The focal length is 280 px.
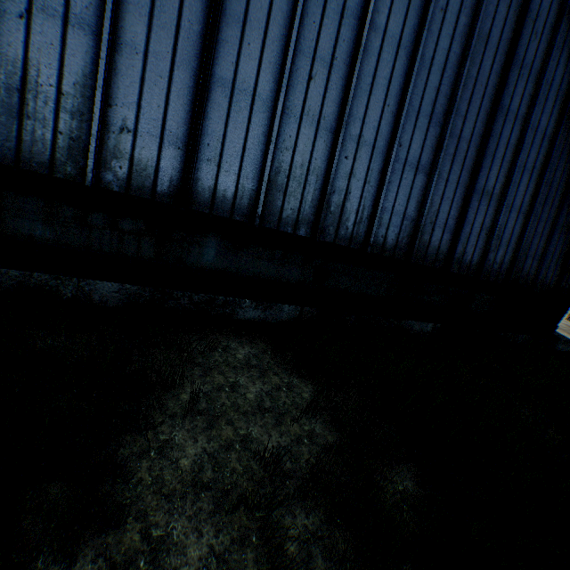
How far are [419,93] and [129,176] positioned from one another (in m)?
6.63

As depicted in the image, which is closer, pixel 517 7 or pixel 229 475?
pixel 229 475

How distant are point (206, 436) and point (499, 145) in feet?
33.0

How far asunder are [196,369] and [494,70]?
33.0 feet

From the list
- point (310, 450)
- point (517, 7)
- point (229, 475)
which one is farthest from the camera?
point (517, 7)

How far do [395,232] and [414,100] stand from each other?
3032 millimetres

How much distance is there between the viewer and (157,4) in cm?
457

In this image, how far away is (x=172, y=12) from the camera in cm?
466

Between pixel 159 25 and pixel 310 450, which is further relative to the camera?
pixel 159 25

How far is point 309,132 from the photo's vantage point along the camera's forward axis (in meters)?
5.91

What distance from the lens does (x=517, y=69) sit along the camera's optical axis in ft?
24.9

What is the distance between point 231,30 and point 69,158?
352 cm

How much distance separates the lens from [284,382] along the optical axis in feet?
16.6

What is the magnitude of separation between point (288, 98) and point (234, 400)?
5.64 metres

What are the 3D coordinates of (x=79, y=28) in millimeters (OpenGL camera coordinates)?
(-3095, 3860, -4297)

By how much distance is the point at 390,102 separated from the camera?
254 inches

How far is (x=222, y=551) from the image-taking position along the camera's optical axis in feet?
8.68

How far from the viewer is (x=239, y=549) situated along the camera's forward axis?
8.86 ft

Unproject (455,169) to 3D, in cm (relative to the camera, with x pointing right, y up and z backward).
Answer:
(451, 305, -754)

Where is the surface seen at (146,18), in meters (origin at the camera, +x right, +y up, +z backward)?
(-2.22, 4.27, -4.56)

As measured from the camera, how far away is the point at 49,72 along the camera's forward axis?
4.28m

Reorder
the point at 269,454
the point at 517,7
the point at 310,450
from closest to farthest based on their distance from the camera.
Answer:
1. the point at 269,454
2. the point at 310,450
3. the point at 517,7

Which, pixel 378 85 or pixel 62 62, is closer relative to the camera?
pixel 62 62
